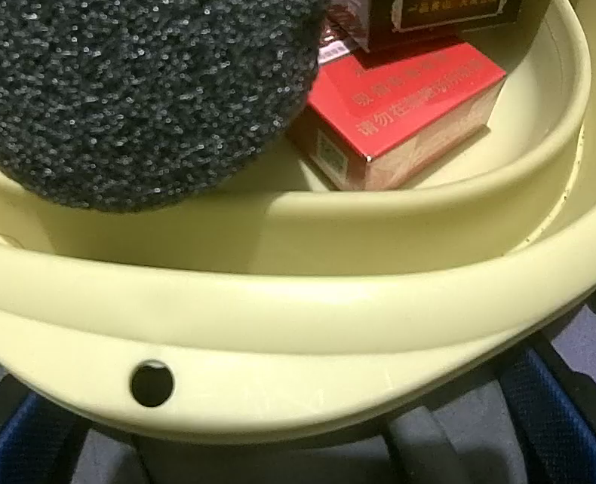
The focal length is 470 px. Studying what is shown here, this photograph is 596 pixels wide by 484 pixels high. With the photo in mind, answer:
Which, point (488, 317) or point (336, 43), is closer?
point (488, 317)

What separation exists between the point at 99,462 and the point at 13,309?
0.047 meters

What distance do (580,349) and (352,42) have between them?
0.347 feet

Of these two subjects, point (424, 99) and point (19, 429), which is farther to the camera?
point (424, 99)

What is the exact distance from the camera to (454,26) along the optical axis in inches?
4.48

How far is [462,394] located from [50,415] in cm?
8.8

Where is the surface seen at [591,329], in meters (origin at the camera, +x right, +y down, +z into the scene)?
(0.085, 0.027, 0.113)

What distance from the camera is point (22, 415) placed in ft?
0.230

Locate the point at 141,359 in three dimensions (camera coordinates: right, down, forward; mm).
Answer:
(-20, 15, 56)

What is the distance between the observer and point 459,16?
4.39 inches

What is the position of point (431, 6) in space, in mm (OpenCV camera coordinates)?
(35, -61, 106)

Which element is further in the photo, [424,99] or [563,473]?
[424,99]

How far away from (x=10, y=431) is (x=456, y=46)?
139 millimetres

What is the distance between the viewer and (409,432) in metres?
0.084

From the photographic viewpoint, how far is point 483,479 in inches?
3.38

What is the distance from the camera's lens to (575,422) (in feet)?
0.232

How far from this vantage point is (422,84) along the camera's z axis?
4.22 inches

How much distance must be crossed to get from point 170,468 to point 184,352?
49mm

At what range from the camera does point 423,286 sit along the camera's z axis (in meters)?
0.058

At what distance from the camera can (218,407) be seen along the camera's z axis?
0.055 m

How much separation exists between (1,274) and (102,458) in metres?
0.051
